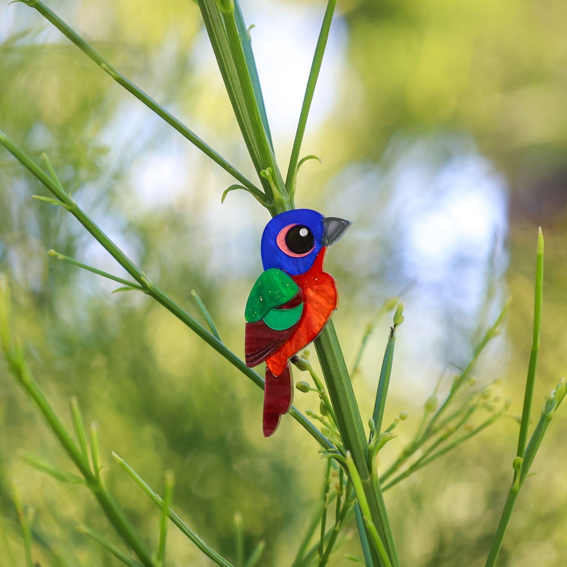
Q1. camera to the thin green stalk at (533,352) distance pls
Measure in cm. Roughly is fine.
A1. 15 cm

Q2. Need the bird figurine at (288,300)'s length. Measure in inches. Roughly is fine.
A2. 2 in

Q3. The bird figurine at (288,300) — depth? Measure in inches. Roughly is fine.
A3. 7 in

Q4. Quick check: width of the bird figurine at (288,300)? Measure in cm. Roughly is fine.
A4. 2 cm

